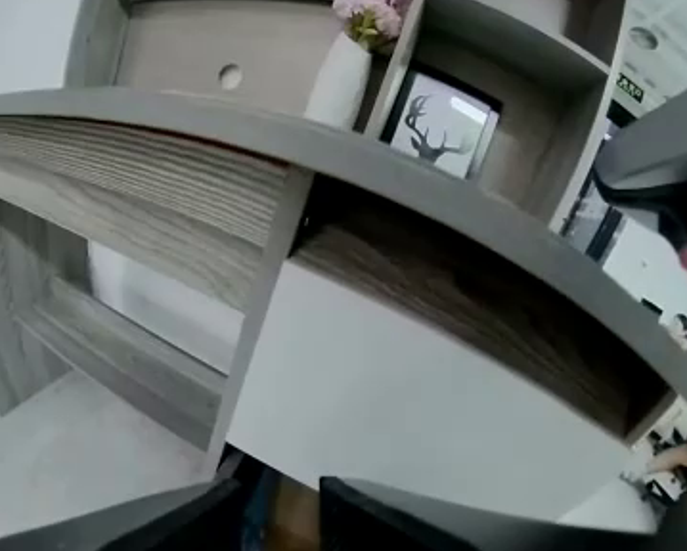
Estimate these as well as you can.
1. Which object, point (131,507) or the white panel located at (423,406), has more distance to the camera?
the white panel located at (423,406)
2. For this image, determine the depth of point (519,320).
about 13.4 cm
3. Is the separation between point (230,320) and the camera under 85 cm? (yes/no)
yes
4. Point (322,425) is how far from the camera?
about 12.8 cm
